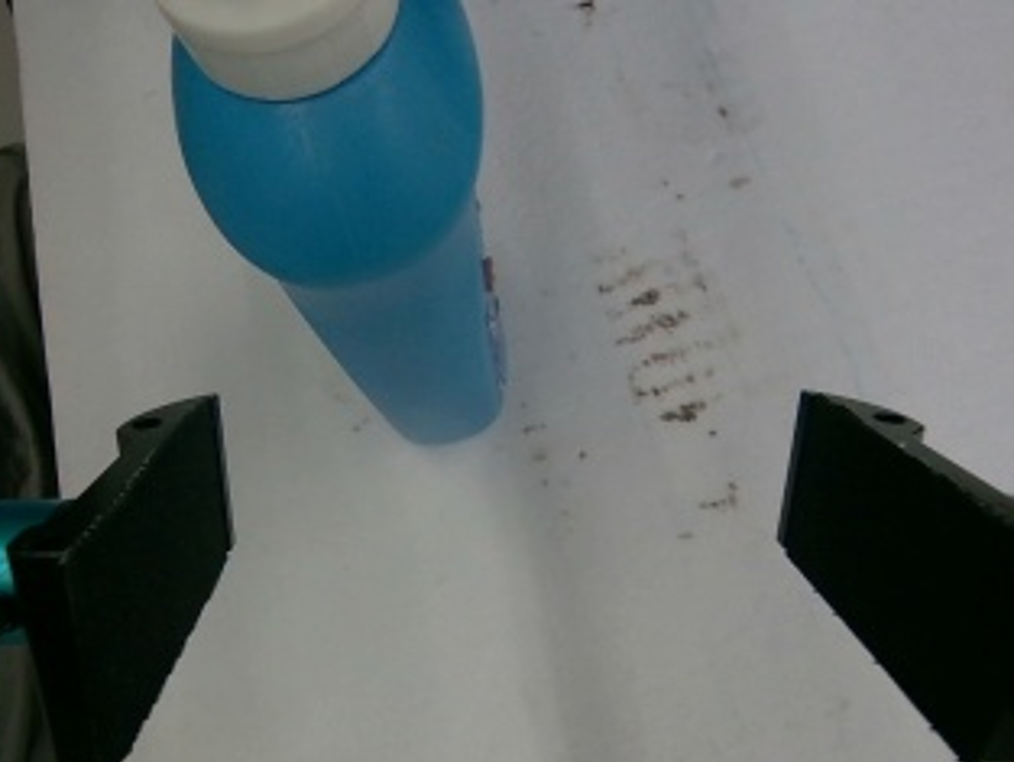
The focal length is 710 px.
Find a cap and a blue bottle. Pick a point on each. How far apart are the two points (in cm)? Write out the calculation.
Cap: at (276, 50), depth ≈ 8.6 cm
Blue bottle: at (328, 98), depth ≈ 9.5 cm
Gap in the image plane ≈ 0.6 cm
Depth gap = 9.5 - 8.6 = 0.9 cm
Distance = √(gap in the image plane² + depth gap²) = √(0.6² + 0.9²) = 1.1 cm
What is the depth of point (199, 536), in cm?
9.2
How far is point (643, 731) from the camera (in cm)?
23.1
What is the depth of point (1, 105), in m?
1.091
